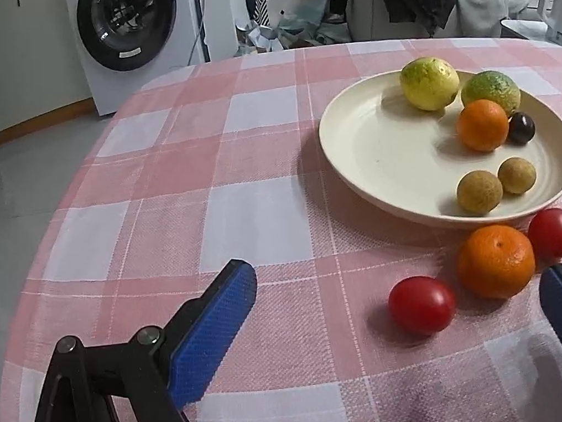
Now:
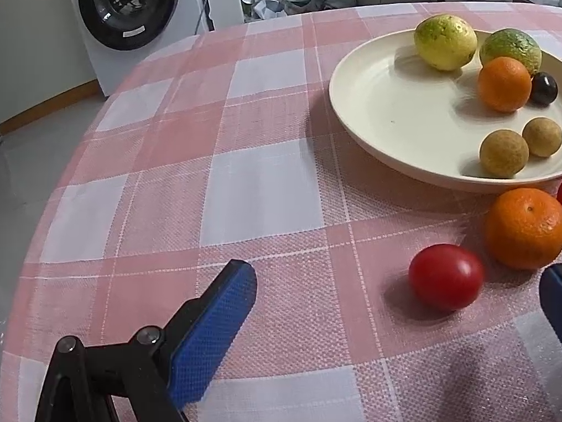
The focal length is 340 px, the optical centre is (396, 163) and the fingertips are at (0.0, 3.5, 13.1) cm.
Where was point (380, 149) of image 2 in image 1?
[364, 189]
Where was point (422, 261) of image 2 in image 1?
[400, 290]
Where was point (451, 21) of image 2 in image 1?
[434, 64]
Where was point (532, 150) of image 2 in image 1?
[506, 188]
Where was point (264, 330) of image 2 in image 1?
[257, 350]
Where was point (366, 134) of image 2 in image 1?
[352, 174]
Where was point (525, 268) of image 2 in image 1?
[494, 298]
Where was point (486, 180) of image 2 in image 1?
[460, 219]
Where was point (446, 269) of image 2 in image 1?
[422, 298]
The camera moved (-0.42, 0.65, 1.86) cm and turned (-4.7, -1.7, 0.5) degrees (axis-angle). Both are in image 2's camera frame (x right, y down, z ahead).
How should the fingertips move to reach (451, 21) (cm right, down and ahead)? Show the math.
Match in image 1: (434, 64)
Lens distortion: too large to triangulate
Depth ≈ 25.7 cm
Right of the camera ≈ 4.4 cm
Down from the camera ≈ -11.5 cm
Offset = (right, down, depth) − fingertips = (4.4, -11.5, 25.7) − (0.0, 3.5, 13.1) = (4.4, -15.0, 12.6) cm
Would closing now pinch that exact spot? no
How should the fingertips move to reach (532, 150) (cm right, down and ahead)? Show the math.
Match in image 1: (506, 188)
Lens distortion: too large to triangulate
Depth ≈ 20.4 cm
Right of the camera ≈ 8.6 cm
Down from the camera ≈ -0.8 cm
Offset = (right, down, depth) − fingertips = (8.6, -0.8, 20.4) − (0.0, 3.5, 13.1) = (8.6, -4.3, 7.3) cm
Would closing now pinch that exact spot? no
